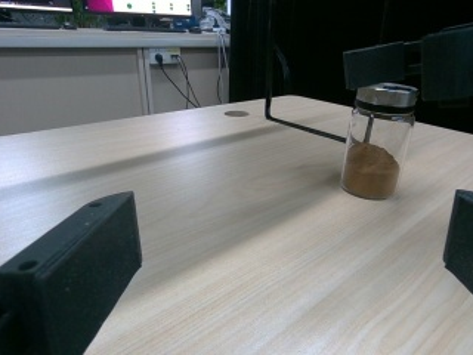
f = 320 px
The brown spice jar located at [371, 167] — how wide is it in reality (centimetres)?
5.1

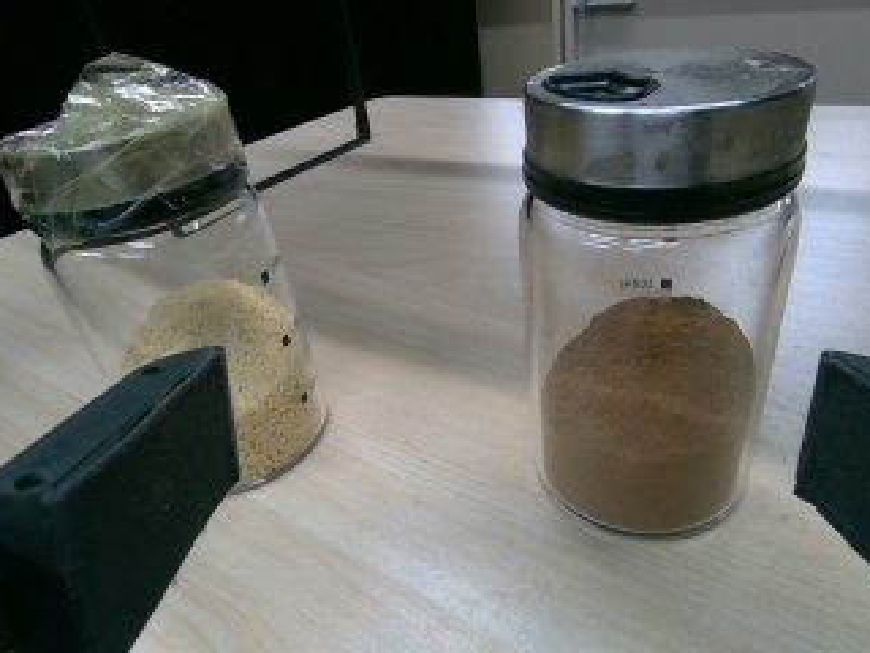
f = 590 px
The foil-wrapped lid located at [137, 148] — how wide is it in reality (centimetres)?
5.3

